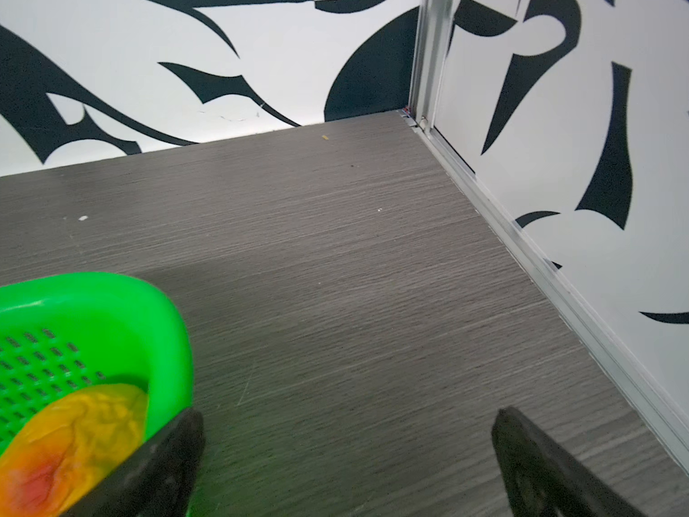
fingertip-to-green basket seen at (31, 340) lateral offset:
left 15.9 cm
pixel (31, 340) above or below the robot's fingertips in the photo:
above
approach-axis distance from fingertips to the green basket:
5.0 cm
